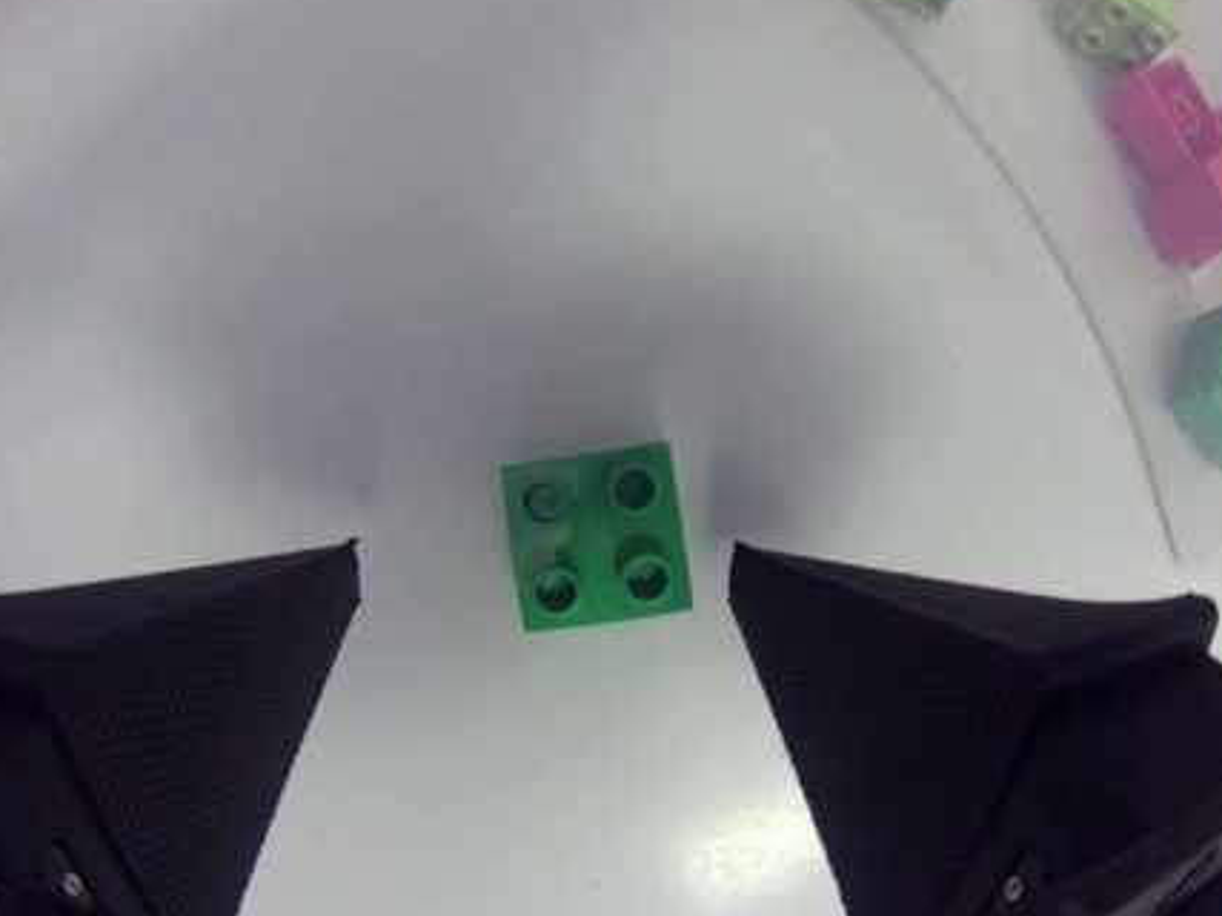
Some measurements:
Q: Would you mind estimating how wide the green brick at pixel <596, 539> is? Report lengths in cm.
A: 3.1 centimetres
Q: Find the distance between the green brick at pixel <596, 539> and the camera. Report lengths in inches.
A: 4.5 inches
